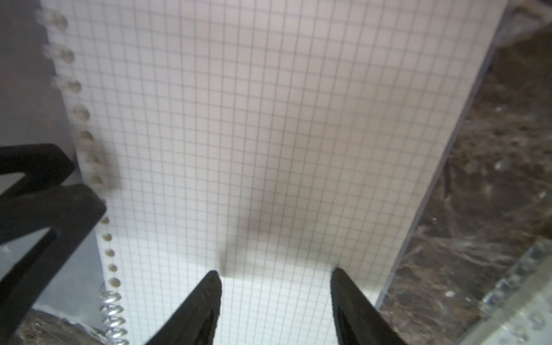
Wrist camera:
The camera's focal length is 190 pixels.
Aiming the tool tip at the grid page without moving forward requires 1 centimeter left and 7 centimeters up.
